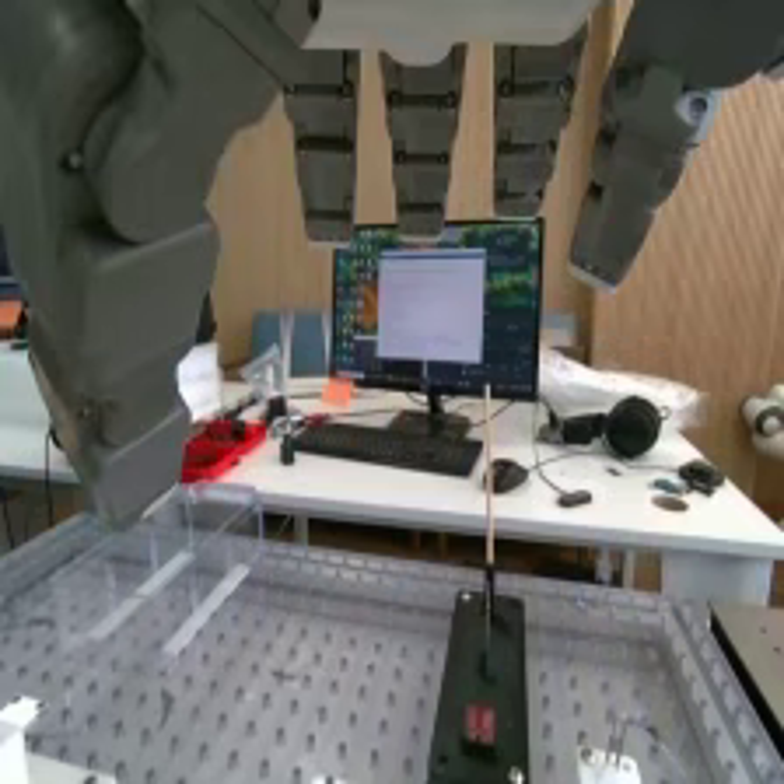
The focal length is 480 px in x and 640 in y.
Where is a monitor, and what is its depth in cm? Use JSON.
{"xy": [460, 313], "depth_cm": 117.0}
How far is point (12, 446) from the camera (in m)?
1.151
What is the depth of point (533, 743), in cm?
35.1
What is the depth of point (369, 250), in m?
1.251
